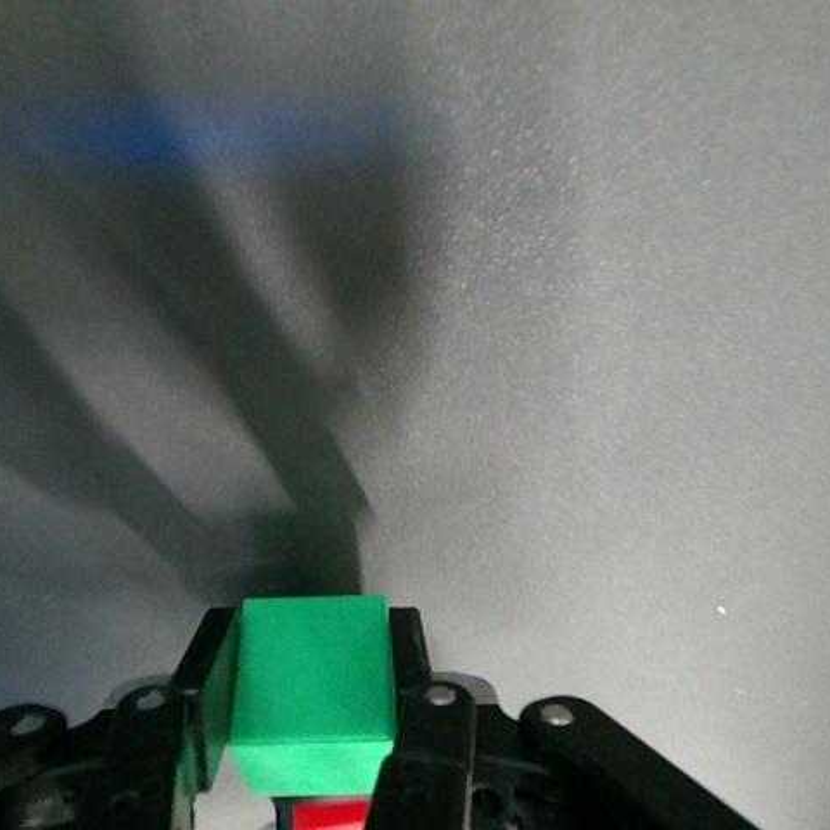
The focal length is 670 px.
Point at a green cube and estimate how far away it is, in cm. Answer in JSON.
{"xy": [313, 718], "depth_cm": 13.4}
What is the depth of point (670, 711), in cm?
24.7
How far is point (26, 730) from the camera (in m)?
0.107
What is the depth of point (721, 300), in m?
0.123
